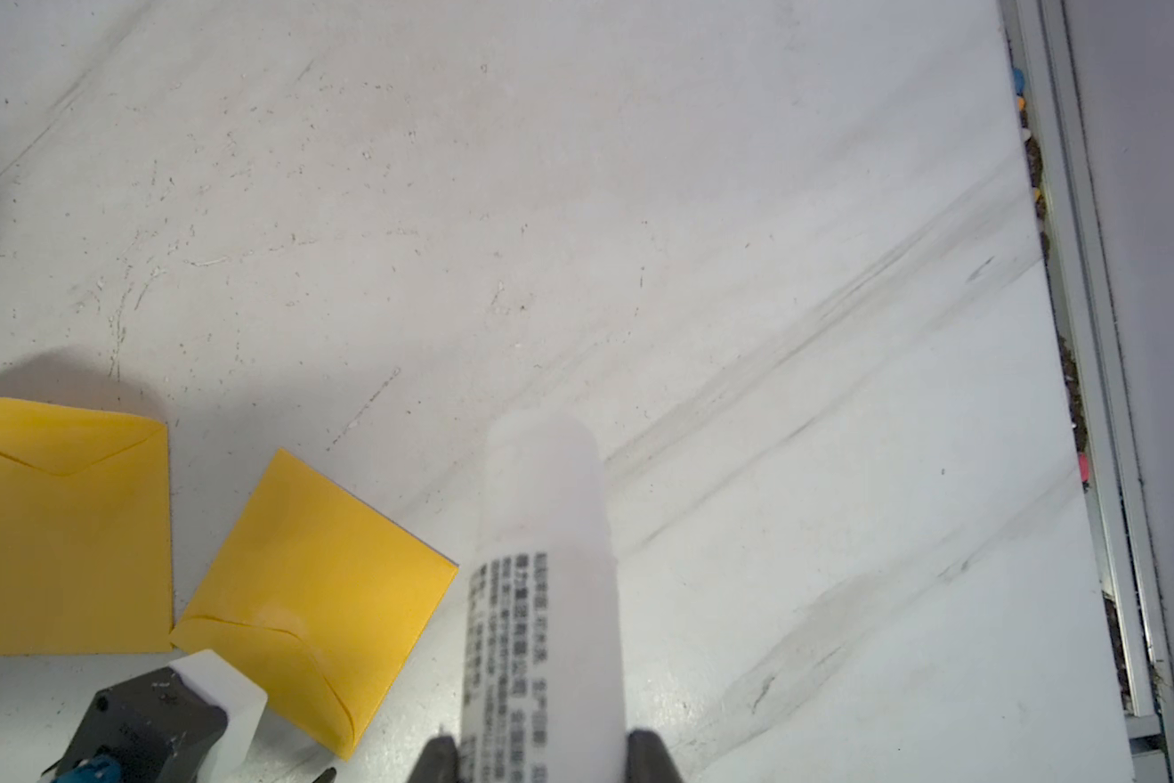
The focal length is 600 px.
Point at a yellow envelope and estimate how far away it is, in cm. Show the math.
Position in the image: (319, 596)
Edge pixels: (220, 549), (406, 657)
Span in pixels = √((406 − 220)² + (657 − 549)²) = 215 px
True span ≈ 11.0 cm
Depth = focal length × true span ÷ span in pixels = 600 × 11.0 ÷ 215 = 30.7 cm
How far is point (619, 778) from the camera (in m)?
0.080
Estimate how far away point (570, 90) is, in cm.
30.7
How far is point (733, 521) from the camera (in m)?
0.307
